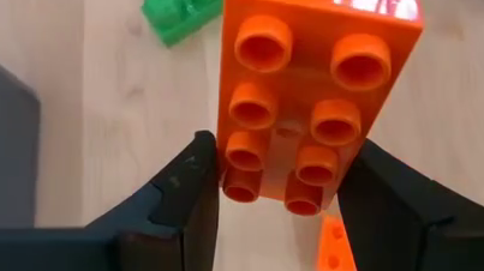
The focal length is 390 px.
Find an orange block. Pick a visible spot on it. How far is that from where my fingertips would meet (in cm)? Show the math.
Where the fingertips would meet: pixel (277, 157), depth: about 11.0 cm
Orange block: pixel (316, 72), depth: about 6.6 cm
Ahead = object depth - fingertip depth = 6.6 - 11.0 = -4.4 cm
Right of the fingertips: about 0.3 cm
Down from the fingertips: about -2.2 cm
Distance = sqrt(ahead^2 + right^2 + down^2) = sqrt((-4.4)^2 + 0.3^2 + (-2.2)^2) = 4.9 cm
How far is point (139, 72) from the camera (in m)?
0.287
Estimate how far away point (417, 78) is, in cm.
26.8
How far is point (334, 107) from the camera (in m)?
0.068
